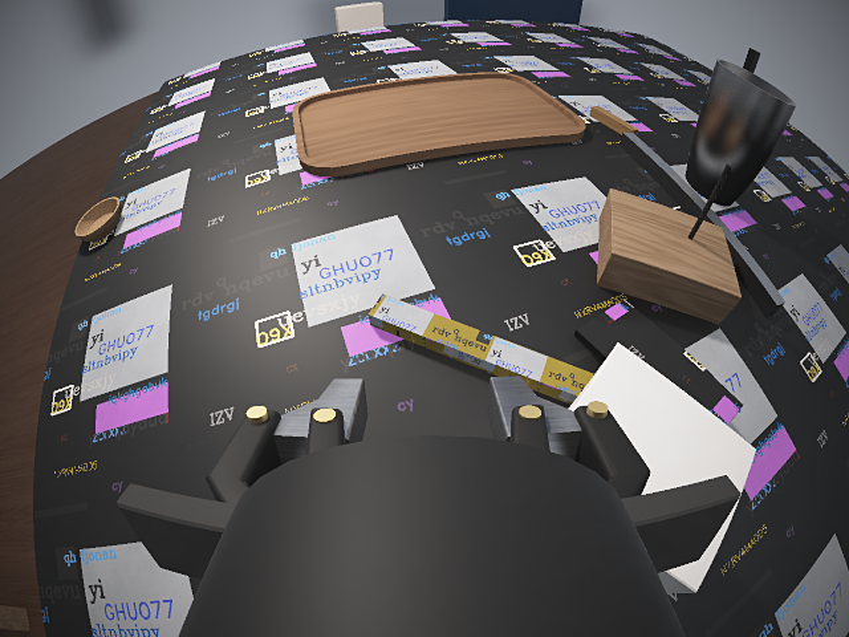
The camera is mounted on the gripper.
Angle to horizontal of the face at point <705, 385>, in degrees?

11 deg.

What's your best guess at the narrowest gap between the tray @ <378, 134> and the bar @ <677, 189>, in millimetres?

42 mm.

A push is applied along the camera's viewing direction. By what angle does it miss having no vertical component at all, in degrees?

54 deg.

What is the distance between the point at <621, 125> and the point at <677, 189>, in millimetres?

129 mm.

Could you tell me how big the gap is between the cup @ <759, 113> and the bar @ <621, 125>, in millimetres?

72 mm.

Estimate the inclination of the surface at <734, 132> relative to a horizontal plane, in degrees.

87 deg.

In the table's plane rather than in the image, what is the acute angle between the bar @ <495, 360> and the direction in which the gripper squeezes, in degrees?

26 deg.

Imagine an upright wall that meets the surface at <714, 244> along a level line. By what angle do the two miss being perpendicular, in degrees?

0 deg.

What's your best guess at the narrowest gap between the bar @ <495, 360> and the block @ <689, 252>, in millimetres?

77 mm.

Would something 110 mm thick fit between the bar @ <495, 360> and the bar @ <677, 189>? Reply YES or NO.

YES.

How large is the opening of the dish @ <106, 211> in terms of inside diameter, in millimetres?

55 mm.

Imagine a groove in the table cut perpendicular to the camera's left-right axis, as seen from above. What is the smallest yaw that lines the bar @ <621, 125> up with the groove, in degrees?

32 deg.

